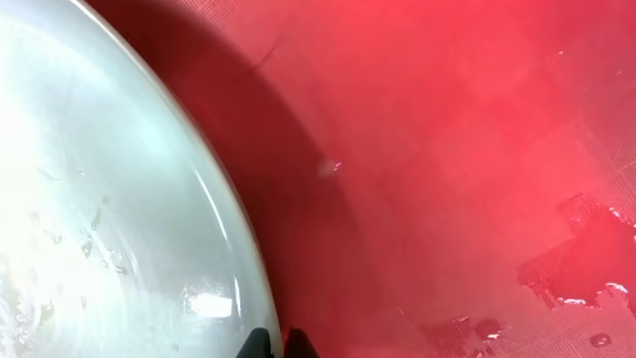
Operator: Tell me the distance between the surface at (x=234, y=99) and the surface at (x=495, y=13). Use cm.
Robot: roughly 5.3 cm
Operator: how far away is the surface at (x=58, y=117) from the camera in this shot
Use cm.
Robot: roughly 9.3 cm
Operator: Tell me the distance from the camera to the surface at (x=463, y=285). Use cm.
Robot: roughly 9.3 cm
Operator: What's the range from the camera to the surface at (x=495, y=13)? Use cm.
Robot: roughly 8.0 cm
Operator: So is the surface at (x=234, y=99) further from the camera than 20 cm, would you say? Write 1 for yes and 0 for no.
Robot: 0
